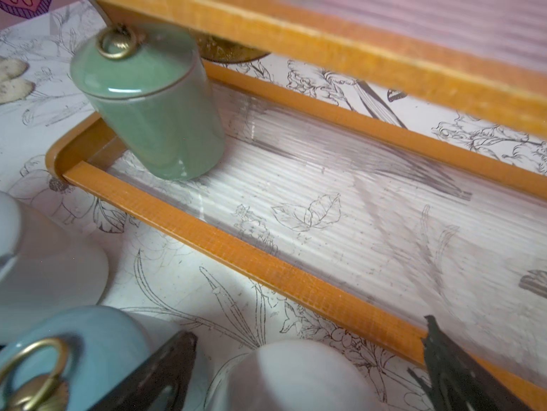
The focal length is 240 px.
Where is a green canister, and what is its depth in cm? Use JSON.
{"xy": [137, 71], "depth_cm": 15.1}
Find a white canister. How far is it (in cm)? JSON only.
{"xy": [41, 268], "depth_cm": 13.8}
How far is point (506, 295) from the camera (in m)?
0.191
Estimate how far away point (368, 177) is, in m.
0.244
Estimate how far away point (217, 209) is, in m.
0.223
